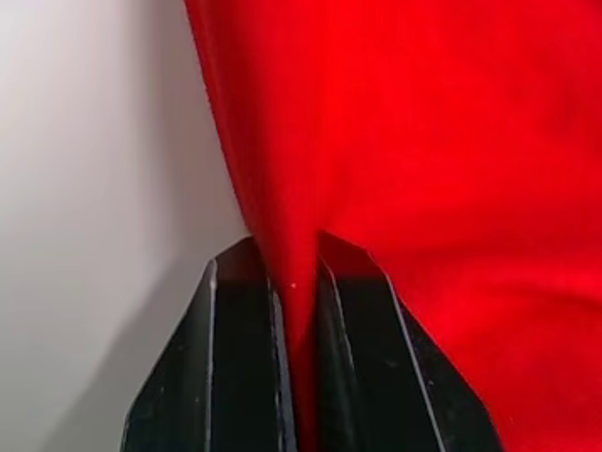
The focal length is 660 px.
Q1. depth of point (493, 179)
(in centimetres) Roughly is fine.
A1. 12

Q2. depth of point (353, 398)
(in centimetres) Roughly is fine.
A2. 6

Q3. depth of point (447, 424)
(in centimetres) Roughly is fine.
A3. 6

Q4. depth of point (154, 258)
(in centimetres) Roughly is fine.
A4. 10

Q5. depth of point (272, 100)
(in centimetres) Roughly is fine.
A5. 9

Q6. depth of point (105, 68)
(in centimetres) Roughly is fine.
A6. 11

